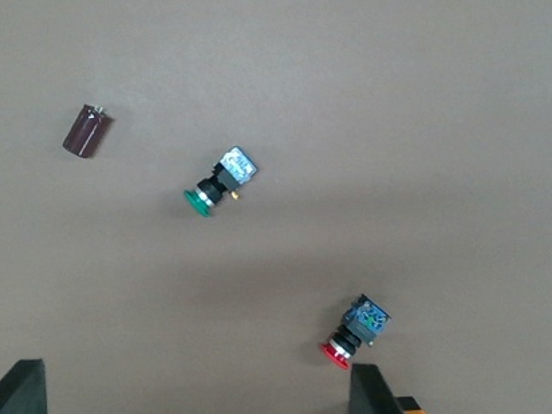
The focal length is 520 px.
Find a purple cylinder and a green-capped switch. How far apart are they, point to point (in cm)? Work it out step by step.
Purple cylinder: pixel (87, 130), depth: about 54.1 cm
Green-capped switch: pixel (217, 185), depth: about 54.9 cm
Gap across the image: about 14.7 cm
Depth gap = 54.9 - 54.1 = 0.8 cm
Straight-line distance = sqrt(gap across the image^2 + depth gap^2) = sqrt(14.7^2 + 0.8^2) = 14.7 cm
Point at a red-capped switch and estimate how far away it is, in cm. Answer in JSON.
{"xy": [357, 331], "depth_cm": 56.0}
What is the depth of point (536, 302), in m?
0.58
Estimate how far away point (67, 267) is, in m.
0.58
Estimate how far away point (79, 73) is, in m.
0.56
